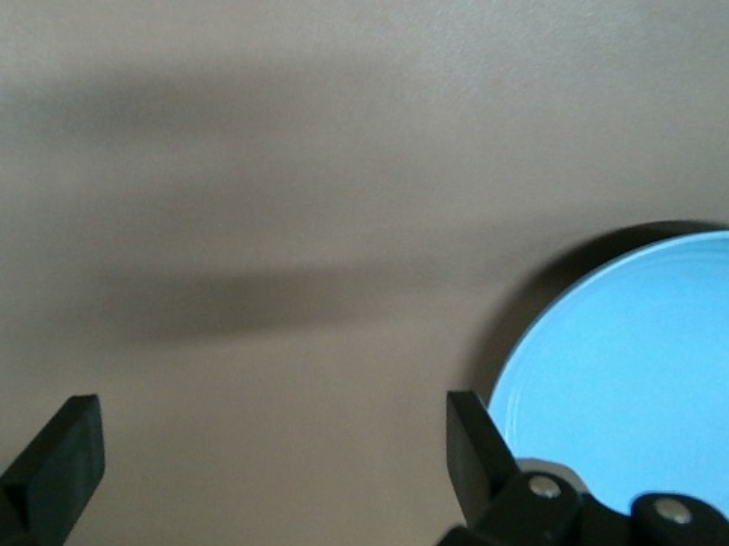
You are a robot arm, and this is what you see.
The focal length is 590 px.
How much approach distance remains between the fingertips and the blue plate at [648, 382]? That'd be 4in.
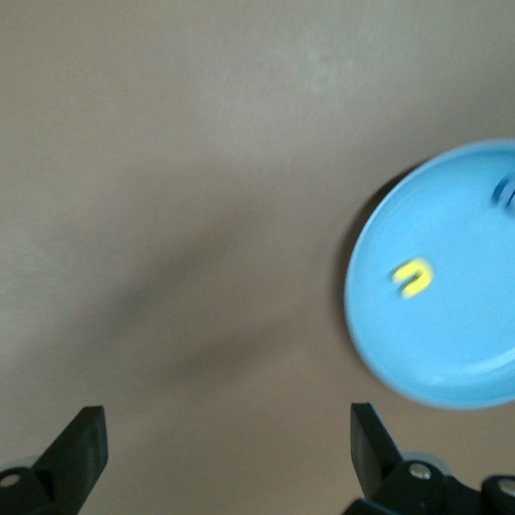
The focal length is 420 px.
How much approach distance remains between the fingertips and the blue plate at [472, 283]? That'd be 6in.
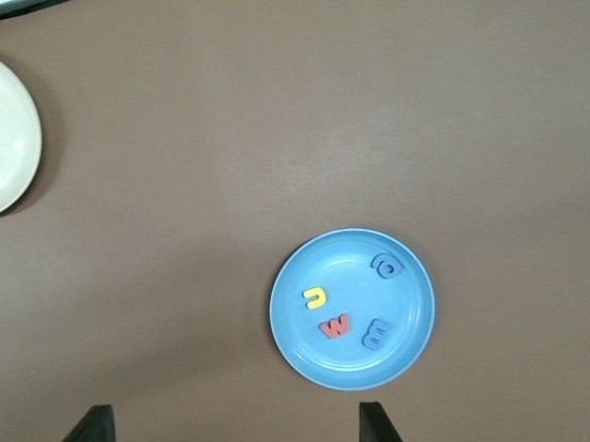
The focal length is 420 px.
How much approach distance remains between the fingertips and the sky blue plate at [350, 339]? That'd be 14in.
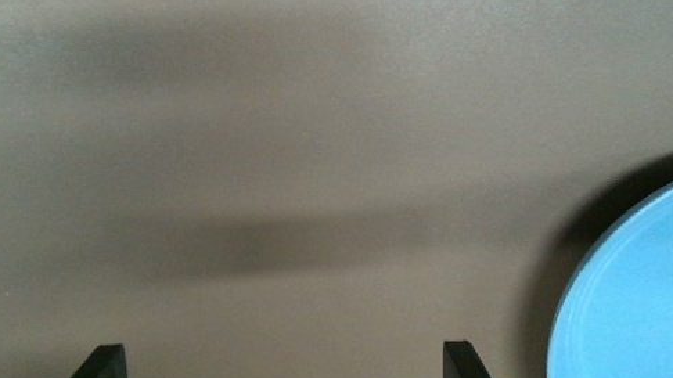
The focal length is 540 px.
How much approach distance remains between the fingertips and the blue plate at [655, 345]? That'd be 4in.
